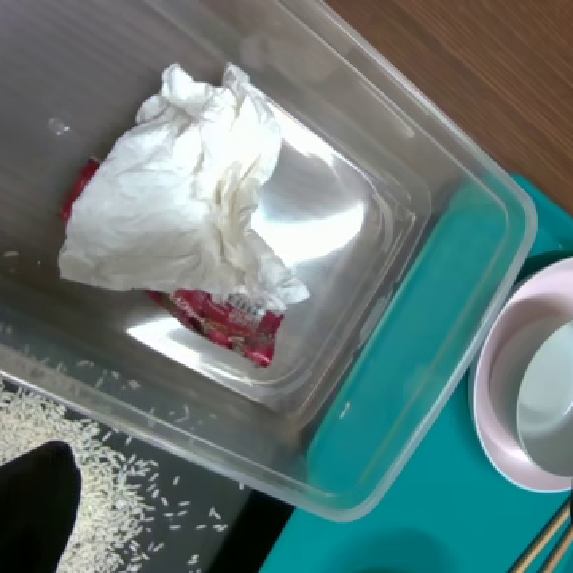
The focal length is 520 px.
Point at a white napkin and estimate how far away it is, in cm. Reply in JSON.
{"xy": [161, 236], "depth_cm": 25.5}
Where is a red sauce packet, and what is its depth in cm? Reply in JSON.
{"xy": [236, 325], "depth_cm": 28.1}
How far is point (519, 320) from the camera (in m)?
0.384
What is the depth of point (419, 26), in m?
0.334
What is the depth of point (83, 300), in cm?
28.8
